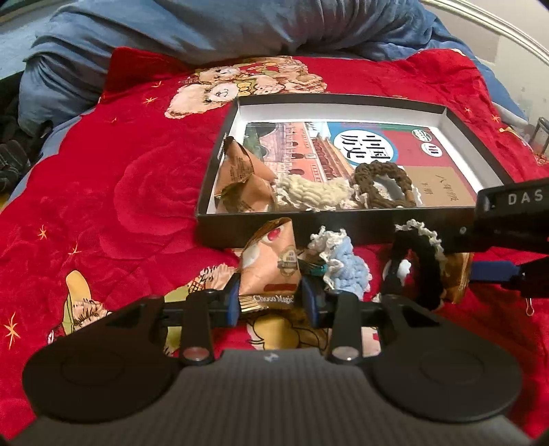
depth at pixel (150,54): 435 millimetres
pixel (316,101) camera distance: 316 millimetres
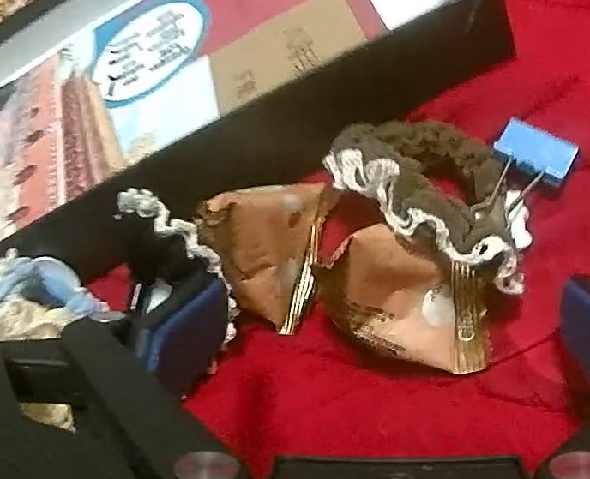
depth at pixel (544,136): 197 millimetres
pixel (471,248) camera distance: 164 millimetres
